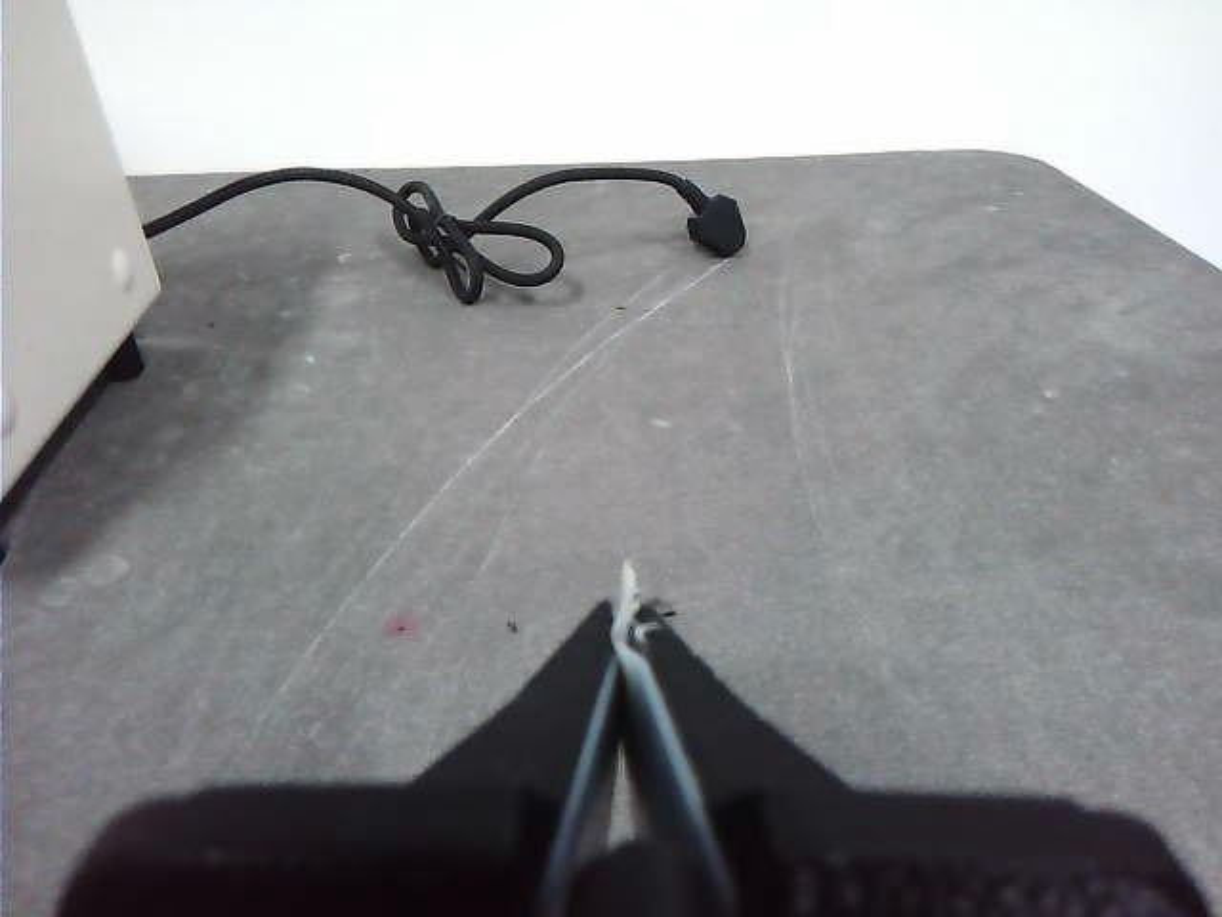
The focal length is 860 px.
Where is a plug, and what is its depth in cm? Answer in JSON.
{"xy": [718, 230], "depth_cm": 53.7}
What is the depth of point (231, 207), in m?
0.621
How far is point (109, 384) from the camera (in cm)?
41.2
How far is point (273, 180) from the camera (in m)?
0.477
